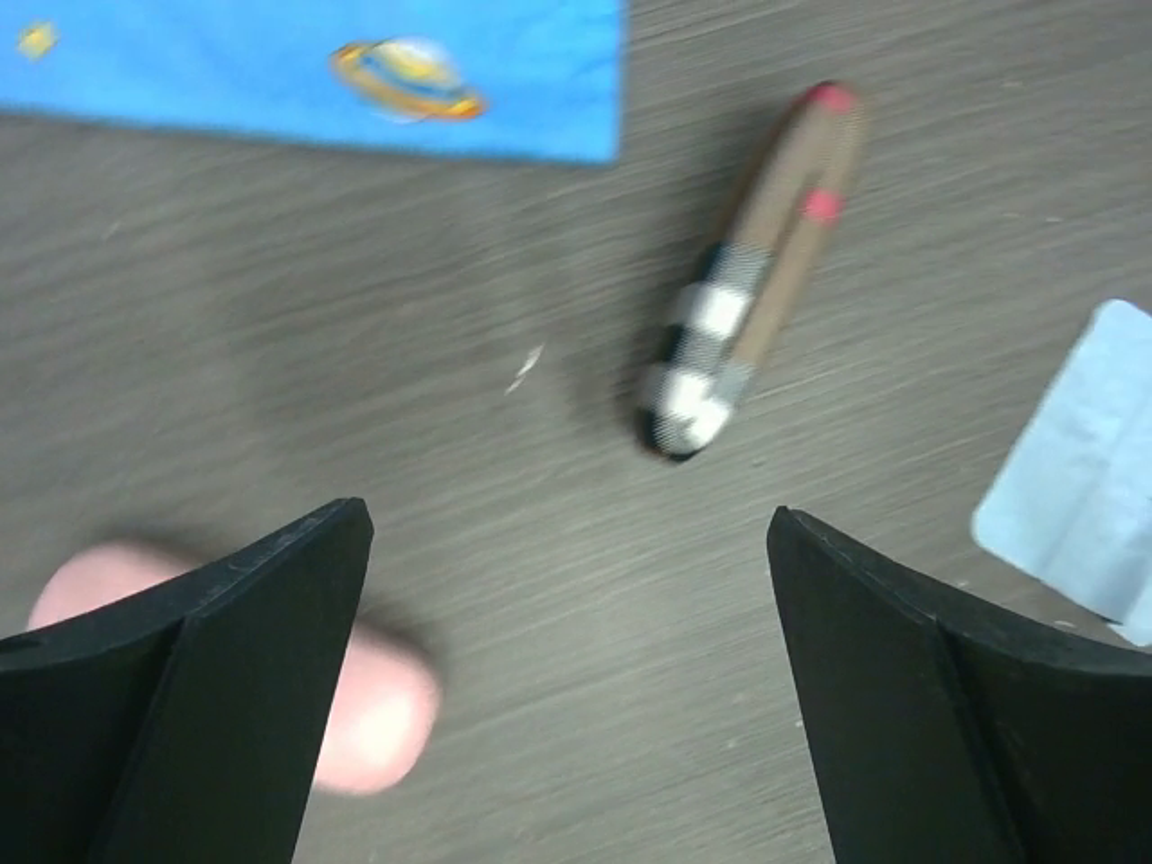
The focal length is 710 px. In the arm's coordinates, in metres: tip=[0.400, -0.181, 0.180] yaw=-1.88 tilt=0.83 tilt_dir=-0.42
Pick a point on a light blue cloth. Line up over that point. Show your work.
Light blue cloth: at (234, 67)
Going straight down, the gripper lands at: (527, 451)
Gap right in the image ≈ -0.116 m
Gap up in the image ≈ 0.152 m
Image right, in the arm's axes = (cos(yaw), sin(yaw)) = (cos(-1.88), sin(-1.88)) = (-0.304, -0.953)
Image up, in the arm's axes = (-sin(yaw), cos(yaw)) = (0.953, -0.304)
Move = gap right · image right + gap up · image up = -0.116 · (-0.304, -0.953) + 0.152 · (0.953, -0.304) = (0.180, 0.064) m
Target = tip + move = (0.400, -0.181) + (0.180, 0.064) = (0.580, -0.117) m
Length of the move = √(0.180² + 0.064²) = 0.191 m
Lined up to begin with (within 0.02 m)? 0.191 ≥ 0.02, so no
